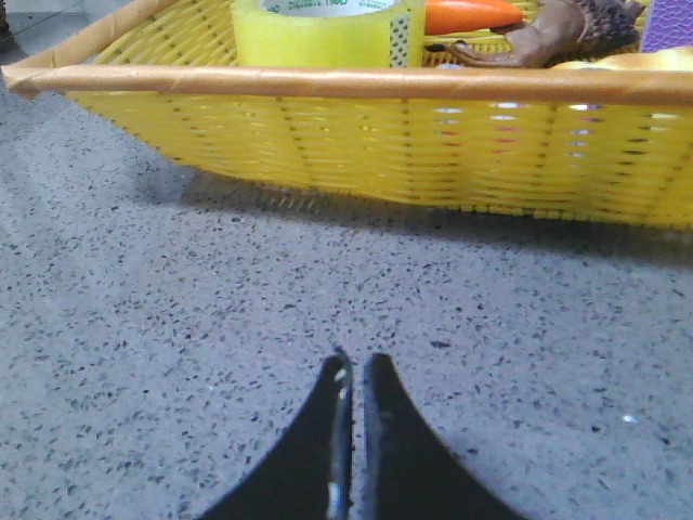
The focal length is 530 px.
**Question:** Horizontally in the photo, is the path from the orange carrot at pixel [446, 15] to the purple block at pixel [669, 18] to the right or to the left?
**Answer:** right

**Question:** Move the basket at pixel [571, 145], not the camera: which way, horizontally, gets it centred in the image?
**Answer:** left

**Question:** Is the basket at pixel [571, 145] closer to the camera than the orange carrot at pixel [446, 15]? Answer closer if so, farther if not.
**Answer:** closer

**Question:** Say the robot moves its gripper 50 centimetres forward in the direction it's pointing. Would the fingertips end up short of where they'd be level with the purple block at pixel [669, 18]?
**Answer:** no

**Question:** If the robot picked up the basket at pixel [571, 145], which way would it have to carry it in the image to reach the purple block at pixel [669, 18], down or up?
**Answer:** up

